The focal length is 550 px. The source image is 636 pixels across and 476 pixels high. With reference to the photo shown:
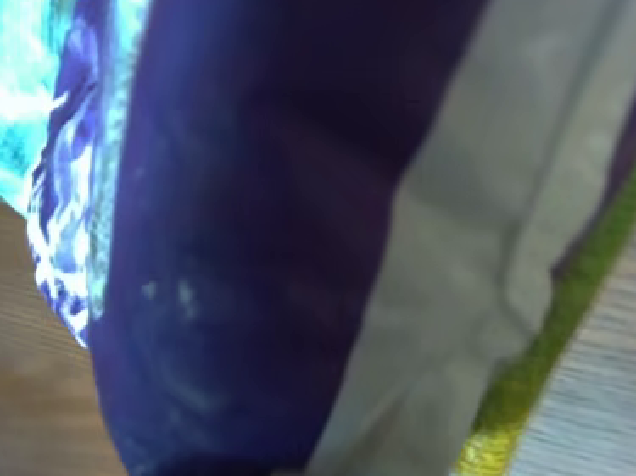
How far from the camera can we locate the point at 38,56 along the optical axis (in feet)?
0.546

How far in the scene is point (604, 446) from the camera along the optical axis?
0.152 meters

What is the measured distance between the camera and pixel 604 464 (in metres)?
0.154

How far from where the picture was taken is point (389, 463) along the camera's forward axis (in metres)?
0.074

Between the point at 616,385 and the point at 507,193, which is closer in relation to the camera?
the point at 507,193

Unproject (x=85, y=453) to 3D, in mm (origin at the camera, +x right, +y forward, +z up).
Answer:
(-106, 246, -98)

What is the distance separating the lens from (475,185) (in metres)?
0.122

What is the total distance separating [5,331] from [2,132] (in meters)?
0.113

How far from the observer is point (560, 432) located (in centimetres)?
15.6

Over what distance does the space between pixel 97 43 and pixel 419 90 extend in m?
0.073

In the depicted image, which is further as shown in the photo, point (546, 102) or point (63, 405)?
point (63, 405)

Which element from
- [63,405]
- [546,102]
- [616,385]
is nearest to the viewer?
[546,102]

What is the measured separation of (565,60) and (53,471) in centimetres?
27.4

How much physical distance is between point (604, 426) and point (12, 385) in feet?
0.807

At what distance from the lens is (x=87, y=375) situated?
0.753 ft

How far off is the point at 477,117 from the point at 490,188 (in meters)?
0.016

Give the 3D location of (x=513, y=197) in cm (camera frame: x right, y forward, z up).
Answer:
(4.3, 12.2, 0.9)

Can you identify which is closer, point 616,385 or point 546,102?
point 546,102

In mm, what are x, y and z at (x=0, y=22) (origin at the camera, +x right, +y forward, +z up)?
(-95, 163, 65)

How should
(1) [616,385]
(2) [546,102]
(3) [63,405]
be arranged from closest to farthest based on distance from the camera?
(2) [546,102] < (1) [616,385] < (3) [63,405]

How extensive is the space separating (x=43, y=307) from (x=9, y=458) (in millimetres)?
101

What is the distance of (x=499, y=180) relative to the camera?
0.122 meters

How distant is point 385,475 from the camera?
71 millimetres
